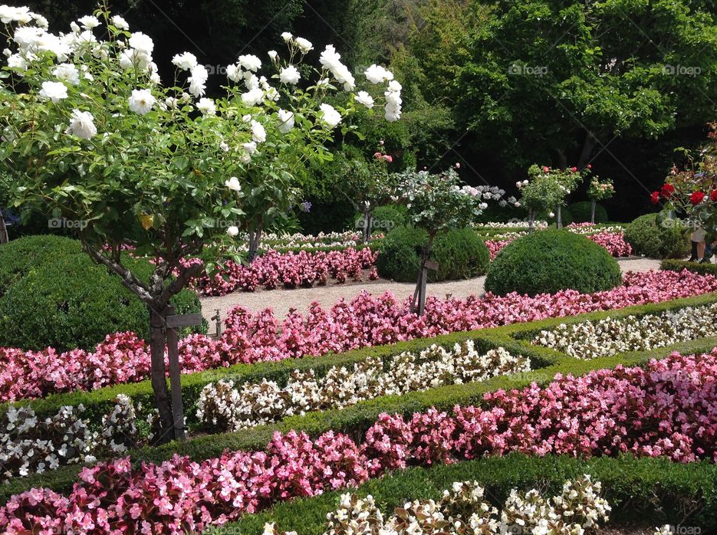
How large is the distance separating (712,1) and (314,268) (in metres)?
21.6

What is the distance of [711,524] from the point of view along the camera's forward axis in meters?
3.05

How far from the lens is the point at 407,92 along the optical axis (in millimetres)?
27756

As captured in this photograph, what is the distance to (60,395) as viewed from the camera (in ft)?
13.2

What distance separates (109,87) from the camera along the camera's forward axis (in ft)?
10.4

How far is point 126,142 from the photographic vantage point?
9.63ft

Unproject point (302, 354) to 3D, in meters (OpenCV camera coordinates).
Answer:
(-0.49, 0.76, 5.31)

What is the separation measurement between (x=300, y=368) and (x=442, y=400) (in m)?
1.21

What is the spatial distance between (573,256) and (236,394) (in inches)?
210

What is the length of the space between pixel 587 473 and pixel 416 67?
2729cm

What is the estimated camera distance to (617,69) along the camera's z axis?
78.8 feet

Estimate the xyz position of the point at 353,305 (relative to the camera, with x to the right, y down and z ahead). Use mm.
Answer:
(-58, 415, 6639)

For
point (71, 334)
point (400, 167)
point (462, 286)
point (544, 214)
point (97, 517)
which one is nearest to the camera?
point (97, 517)

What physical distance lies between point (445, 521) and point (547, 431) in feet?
4.83

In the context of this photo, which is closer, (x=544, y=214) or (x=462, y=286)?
(x=462, y=286)

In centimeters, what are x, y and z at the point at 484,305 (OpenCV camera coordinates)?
(142, 43, 687)

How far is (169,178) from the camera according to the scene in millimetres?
2941

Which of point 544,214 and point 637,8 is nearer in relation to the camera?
point 544,214

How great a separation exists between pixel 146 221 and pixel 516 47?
2293 centimetres

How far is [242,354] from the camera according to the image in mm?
5086

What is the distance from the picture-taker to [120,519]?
275 cm

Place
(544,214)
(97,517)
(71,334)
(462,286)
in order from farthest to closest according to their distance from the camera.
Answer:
(544,214) → (462,286) → (71,334) → (97,517)

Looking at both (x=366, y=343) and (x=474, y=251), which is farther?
(x=474, y=251)
